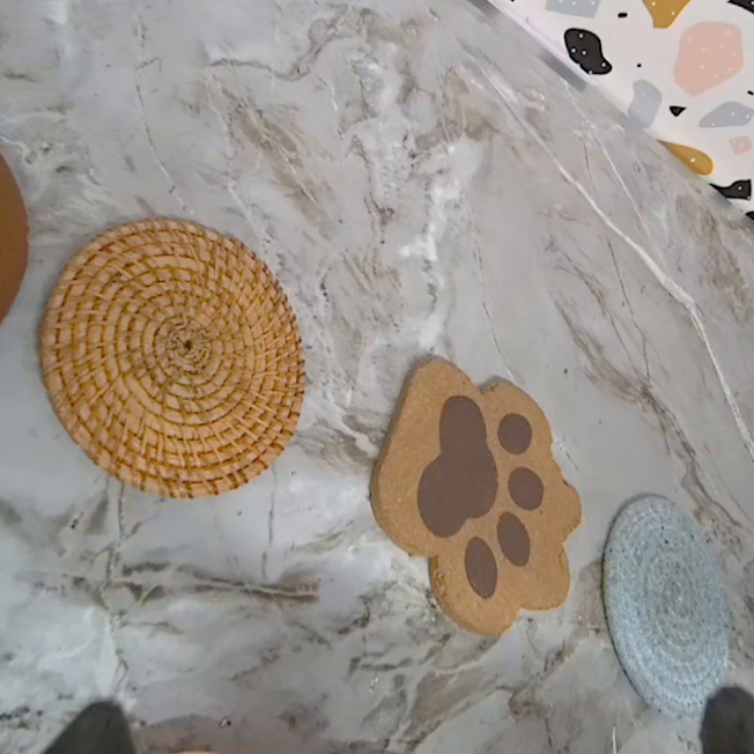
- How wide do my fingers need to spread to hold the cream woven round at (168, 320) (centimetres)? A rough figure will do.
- Roughly 10 cm.
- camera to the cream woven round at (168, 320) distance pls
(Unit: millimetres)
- The camera is 309 mm from the cream woven round at (168, 320).
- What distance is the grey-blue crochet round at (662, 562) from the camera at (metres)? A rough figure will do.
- I'd estimate 0.44 m.
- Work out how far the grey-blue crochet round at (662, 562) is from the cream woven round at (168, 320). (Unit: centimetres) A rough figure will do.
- About 30 cm, straight-line.
